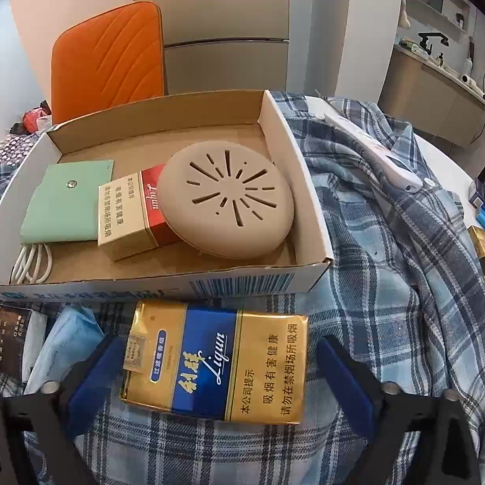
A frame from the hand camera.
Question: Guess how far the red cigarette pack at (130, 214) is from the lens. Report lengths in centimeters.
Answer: 14.1 centimeters

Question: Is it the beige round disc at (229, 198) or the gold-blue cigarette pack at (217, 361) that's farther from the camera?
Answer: the beige round disc

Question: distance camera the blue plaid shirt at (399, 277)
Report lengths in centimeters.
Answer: 12.5 centimeters

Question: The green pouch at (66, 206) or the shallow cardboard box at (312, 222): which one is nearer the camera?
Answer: the shallow cardboard box

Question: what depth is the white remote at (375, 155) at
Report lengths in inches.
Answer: 6.0 inches

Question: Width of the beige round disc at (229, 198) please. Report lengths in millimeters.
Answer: 78 millimeters

